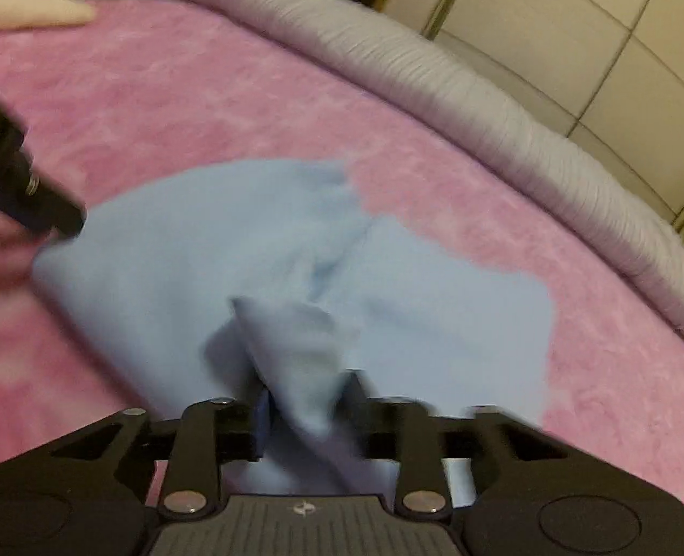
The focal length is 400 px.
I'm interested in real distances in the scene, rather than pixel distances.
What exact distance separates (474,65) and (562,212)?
1.417 m

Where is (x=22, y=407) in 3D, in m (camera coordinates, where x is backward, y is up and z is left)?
(-0.107, -0.046, 0.115)

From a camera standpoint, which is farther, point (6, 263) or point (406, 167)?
point (406, 167)

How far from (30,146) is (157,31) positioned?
1.603 feet

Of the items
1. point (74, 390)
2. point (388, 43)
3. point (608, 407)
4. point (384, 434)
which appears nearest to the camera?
point (384, 434)

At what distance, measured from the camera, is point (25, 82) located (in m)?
0.263

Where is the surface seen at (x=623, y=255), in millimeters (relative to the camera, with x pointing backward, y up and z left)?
(-725, 55, -614)

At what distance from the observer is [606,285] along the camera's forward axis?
2.072 feet

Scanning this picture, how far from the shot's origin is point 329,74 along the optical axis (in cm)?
74.8

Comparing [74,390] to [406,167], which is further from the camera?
[406,167]

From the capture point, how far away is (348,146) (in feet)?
1.575

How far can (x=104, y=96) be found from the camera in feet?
1.016

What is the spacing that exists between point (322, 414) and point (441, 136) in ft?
2.398

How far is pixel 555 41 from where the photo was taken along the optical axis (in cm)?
155.6

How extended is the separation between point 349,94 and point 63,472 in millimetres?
734

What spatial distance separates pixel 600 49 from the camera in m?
1.474

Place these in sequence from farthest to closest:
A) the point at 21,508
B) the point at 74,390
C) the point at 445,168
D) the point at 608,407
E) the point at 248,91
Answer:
the point at 445,168 > the point at 248,91 > the point at 608,407 > the point at 74,390 > the point at 21,508

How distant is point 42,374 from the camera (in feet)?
0.395

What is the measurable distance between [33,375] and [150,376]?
5.1 centimetres

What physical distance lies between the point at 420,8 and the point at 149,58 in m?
1.818

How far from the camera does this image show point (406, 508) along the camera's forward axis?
5.6cm

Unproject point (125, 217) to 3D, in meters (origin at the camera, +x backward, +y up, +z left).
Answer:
(-0.166, 0.029, 0.099)

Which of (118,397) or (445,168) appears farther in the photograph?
(445,168)
